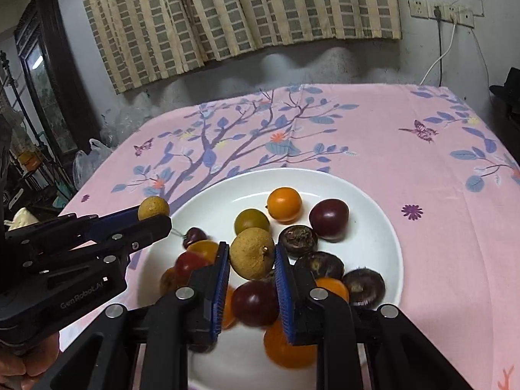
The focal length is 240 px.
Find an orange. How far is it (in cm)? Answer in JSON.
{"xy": [283, 204], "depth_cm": 24.4}
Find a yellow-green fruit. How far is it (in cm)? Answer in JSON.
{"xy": [251, 218], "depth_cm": 23.5}
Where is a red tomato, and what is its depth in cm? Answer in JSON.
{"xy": [188, 261], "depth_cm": 18.8}
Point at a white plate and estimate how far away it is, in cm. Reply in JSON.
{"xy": [236, 371], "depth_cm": 14.9}
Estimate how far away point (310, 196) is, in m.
0.268
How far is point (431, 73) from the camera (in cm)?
68.0
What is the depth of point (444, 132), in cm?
29.5
